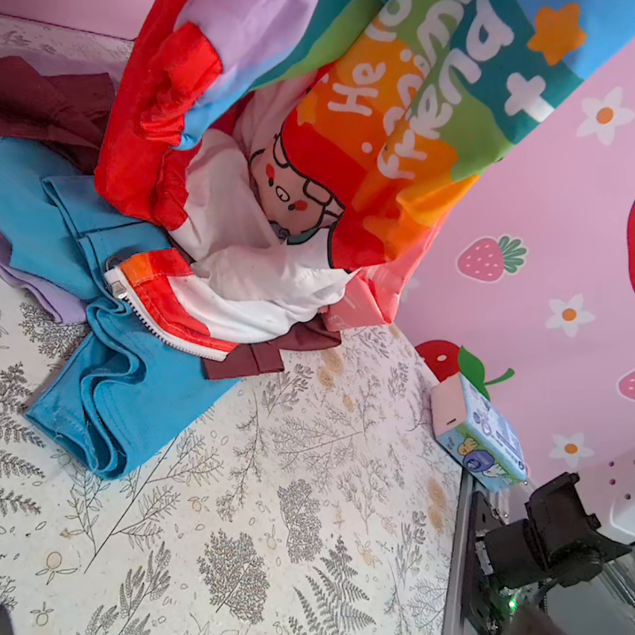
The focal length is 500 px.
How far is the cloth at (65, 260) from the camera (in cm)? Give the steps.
Physical size: about 25.6 cm
Endpoints: (11, 138), (153, 454)
Apparent size = sqrt((153 - 11)^2 + (454 - 138)^2) = 346 px
Depth = focal length * physical size / apparent size = 500 * 25.6 / 346 = 37.0 cm
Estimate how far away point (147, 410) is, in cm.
36.0
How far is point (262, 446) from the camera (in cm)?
43.3
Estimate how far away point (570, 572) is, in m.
0.509
